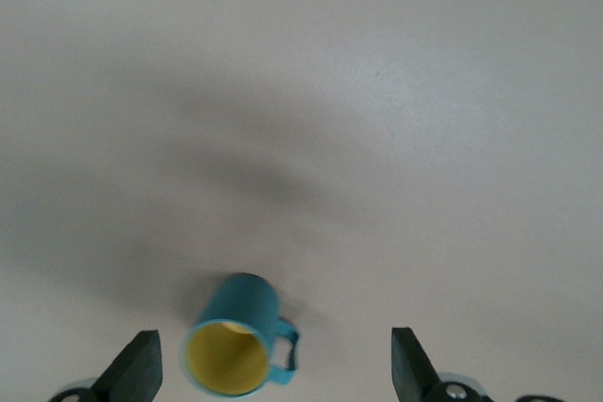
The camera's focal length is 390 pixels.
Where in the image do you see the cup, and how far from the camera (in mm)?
(x=233, y=343), 416 mm
